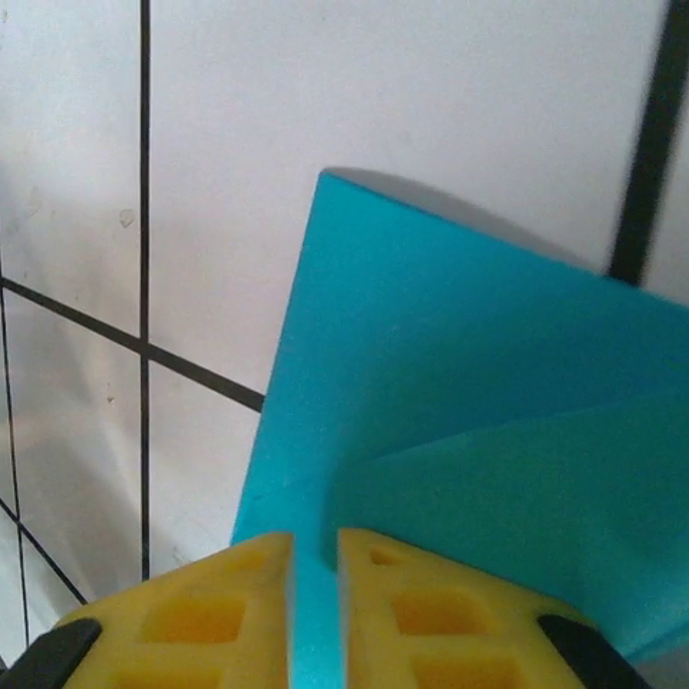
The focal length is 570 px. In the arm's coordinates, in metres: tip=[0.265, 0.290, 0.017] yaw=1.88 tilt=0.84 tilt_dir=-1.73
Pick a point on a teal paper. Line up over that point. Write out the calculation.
Teal paper: pixel (429, 330)
Spot straight below the gripper: (326, 554)
Error right in the picture ~ 0.021 m
Error up in the picture ~ 0.039 m
Picture right, in the arm's axes = (cos(yaw), sin(yaw)) = (cos(1.88), sin(1.88)) = (-0.304, 0.953)
Picture up, in the arm's axes = (-sin(yaw), cos(yaw)) = (-0.953, -0.304)
Move = error right * picture right + error up * picture up = 0.021 * (-0.304, 0.953) + 0.039 * (-0.953, -0.304) = (-0.044, 0.008) m
Target = tip + move = (0.265, 0.290) + (-0.044, 0.008) = (0.221, 0.298) m
Length of the move = sqrt((-0.044)**2 + 0.008**2) = 0.045 m
Lined up before the move (within 0.02 m)? 0.045 >= 0.02, so no
